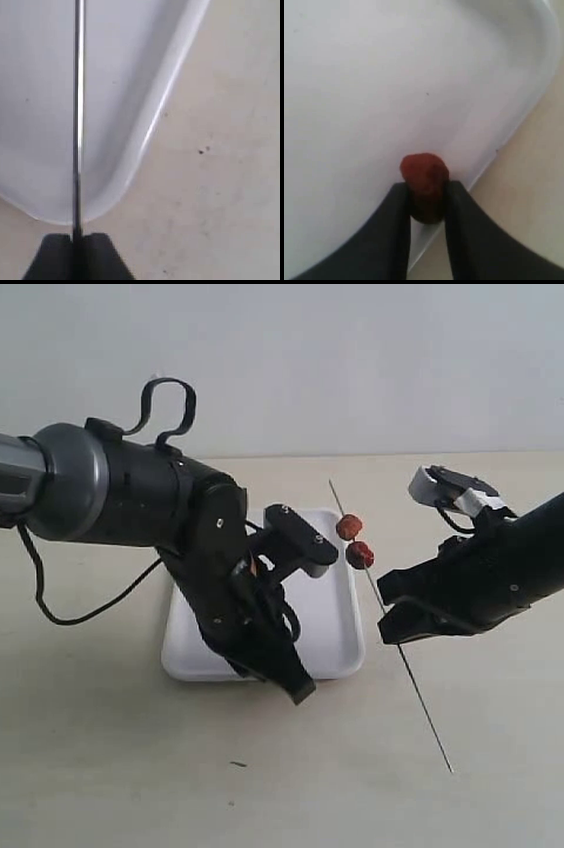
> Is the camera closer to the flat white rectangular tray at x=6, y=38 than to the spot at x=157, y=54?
No
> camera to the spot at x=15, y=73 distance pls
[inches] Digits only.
7.8
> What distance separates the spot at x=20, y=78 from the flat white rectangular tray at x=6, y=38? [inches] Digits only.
0.8
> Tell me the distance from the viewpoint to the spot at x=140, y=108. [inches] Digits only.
6.8
